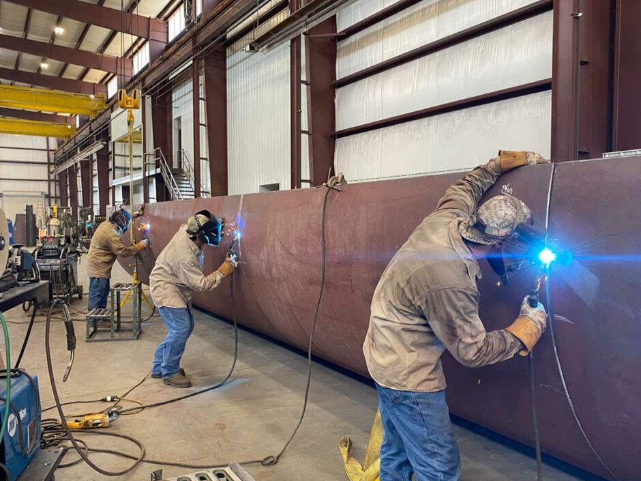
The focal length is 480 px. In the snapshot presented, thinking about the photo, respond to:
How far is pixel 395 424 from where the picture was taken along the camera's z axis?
2.15 m

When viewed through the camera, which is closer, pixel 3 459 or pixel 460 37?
pixel 3 459

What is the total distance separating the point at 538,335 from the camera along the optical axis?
2.20 meters

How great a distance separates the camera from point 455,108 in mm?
6797

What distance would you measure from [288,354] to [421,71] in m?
4.70

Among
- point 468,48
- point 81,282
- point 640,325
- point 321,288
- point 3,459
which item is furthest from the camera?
point 81,282

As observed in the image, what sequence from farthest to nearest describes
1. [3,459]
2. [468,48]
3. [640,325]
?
[468,48] > [3,459] > [640,325]

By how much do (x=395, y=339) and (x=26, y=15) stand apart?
1859cm

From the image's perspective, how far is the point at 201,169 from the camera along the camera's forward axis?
13.9 metres

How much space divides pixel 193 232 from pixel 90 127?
20.6 meters

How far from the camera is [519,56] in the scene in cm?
595

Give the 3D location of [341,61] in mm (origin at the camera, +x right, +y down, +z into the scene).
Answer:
(397, -3302, 8898)

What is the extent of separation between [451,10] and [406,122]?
1681 mm

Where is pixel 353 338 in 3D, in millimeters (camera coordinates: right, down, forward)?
(258, 762, 3749)

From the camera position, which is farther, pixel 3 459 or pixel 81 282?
pixel 81 282

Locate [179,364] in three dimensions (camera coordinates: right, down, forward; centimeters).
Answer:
(-136, 119, 462)

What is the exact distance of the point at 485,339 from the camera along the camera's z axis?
1967mm

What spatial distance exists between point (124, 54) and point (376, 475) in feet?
64.1

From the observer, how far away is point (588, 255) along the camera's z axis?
2151mm

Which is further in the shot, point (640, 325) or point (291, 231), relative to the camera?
point (291, 231)

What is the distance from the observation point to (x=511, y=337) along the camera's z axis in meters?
2.07

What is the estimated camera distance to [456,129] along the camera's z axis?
6819 millimetres

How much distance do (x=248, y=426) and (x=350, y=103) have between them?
6.54 meters
